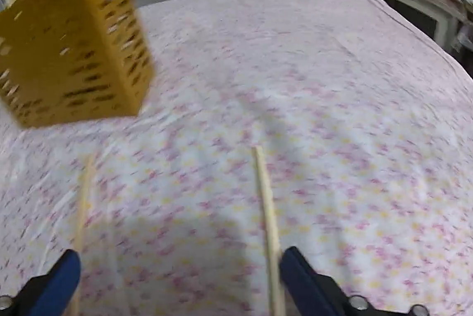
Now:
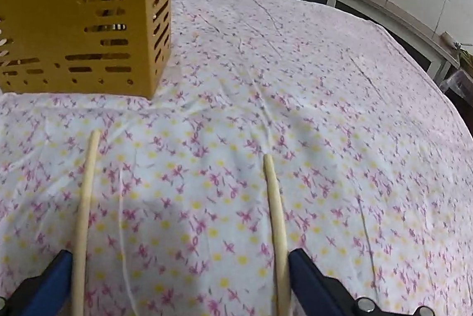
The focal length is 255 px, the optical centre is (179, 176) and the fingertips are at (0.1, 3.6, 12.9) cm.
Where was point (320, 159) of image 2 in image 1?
[284, 145]
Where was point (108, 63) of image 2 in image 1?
[94, 94]
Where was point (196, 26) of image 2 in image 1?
[178, 41]
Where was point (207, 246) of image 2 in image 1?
[173, 233]
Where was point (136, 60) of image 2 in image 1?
[115, 88]
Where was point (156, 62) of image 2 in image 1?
[133, 86]
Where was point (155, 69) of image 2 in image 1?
[134, 92]
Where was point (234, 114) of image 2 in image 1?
[203, 118]
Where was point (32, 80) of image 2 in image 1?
[42, 117]
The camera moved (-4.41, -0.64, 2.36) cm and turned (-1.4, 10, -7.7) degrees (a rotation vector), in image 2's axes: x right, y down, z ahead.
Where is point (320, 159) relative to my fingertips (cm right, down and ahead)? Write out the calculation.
In image 1: (284, 145)
Lens distortion: too large to triangulate
Estimated depth ≈ 13.9 cm
Right of the camera ≈ 8.6 cm
Down from the camera ≈ -1.0 cm
Offset = (right, down, depth) − fingertips = (8.6, -1.0, 13.9) − (0.1, 3.6, 12.9) = (8.5, -4.6, 1.0) cm
Between the fingers? no
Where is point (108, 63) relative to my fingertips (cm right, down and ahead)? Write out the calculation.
In image 1: (94, 94)
Lens distortion: large, but it has little effect on this depth
With the camera's turn undone = (94, 94) rotated by (1.4, -10, 7.7) degrees = (54, 66)
Parallax in x = 54 − 108 = -54 px
Pixels from centre = 54 − 179 = -125 px
Depth = (focal length × move right − pixels from centre × move ahead) ÷ parallax = (255 × (-4.41) − (-125) × 2.36) ÷ (-54) = (-1124.55 − (-295)) ÷ (-54) = -829.55 ÷ (-54) = 15.4 cm
Right of the camera ≈ -4.7 cm
Down from the camera ≈ -7.5 cm
Offset = (right, down, depth) − fingertips = (-4.7, -7.5, 15.4) − (0.1, 3.6, 12.9) = (-4.8, -11.1, 2.5) cm
Between the fingers? no
